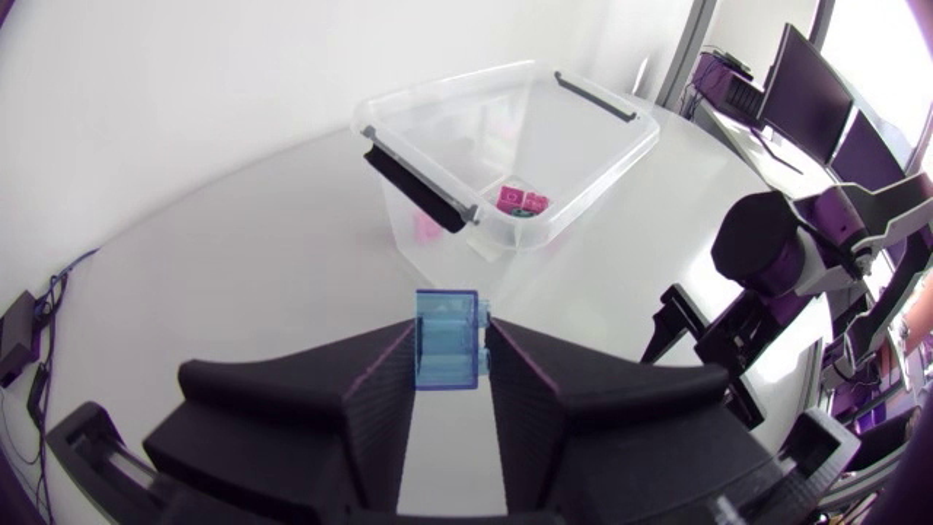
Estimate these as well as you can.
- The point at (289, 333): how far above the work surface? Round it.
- 0 centimeters
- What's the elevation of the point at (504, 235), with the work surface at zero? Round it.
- 17 centimeters
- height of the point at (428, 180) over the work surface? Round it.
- 17 centimeters
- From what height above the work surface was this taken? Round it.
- 31 centimeters
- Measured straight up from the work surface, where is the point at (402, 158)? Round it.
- 17 centimeters
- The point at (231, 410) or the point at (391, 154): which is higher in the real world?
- the point at (231, 410)
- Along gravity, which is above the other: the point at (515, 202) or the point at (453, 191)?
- the point at (453, 191)
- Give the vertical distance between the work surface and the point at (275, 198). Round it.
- 0 centimeters
